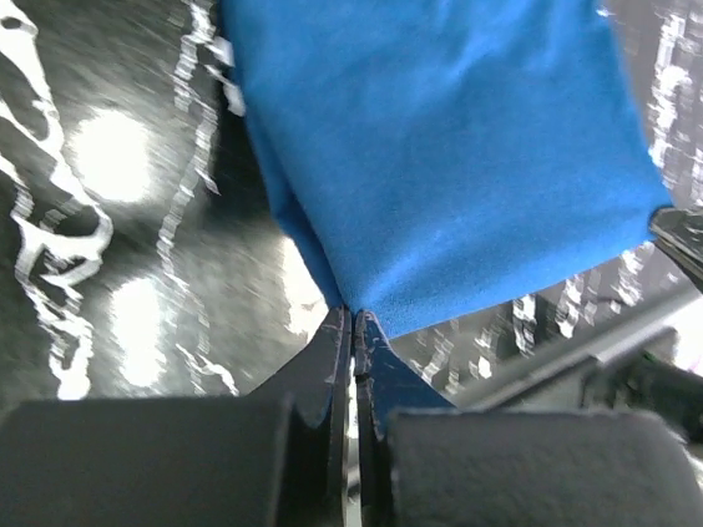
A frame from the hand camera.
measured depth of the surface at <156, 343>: 19 centimeters.
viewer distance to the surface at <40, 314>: 17 centimeters.
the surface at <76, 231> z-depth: 17 centimeters.
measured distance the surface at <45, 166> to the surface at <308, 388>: 13 centimeters.
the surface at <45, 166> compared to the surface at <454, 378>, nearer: The surface at <45, 166>.
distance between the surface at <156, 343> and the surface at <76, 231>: 5 centimeters.
